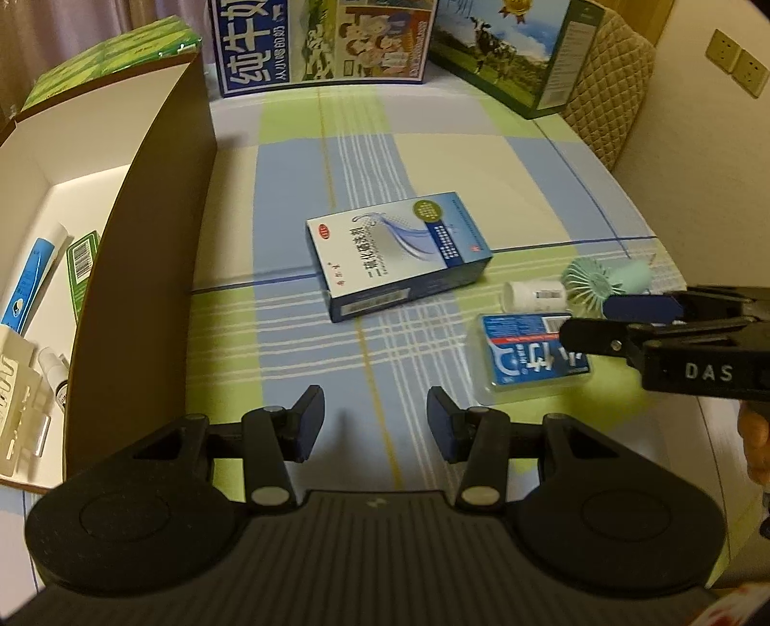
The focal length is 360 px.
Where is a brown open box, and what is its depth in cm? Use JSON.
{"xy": [144, 240], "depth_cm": 16.3}
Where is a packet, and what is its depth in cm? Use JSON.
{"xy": [524, 359], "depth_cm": 21.1}
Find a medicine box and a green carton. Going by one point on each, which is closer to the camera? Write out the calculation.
Medicine box: pixel (399, 253), depth ≈ 23.4 cm
Green carton: pixel (80, 269), depth ≈ 18.0 cm
Comparison: 18.0 < 23.4
Closer to the camera: green carton
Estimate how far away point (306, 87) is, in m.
0.410
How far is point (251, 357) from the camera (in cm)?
22.8
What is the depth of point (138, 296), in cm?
15.5
